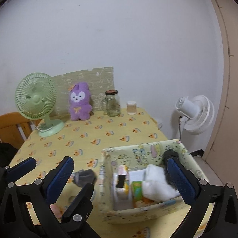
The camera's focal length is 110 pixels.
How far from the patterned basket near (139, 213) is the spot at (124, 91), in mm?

~670 mm

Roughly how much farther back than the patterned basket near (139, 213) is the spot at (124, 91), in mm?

I'd say 595 mm.

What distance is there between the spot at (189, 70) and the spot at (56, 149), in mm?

That's roughly 989 mm.

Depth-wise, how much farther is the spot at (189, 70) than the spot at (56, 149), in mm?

The spot at (189, 70) sits 280 mm further back.

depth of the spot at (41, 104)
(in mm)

About 409 mm from the camera.

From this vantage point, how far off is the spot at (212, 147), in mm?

Roughly 917 mm.

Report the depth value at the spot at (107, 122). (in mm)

581 mm or so.

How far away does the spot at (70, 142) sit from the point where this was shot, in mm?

Somewhere near 447 mm.

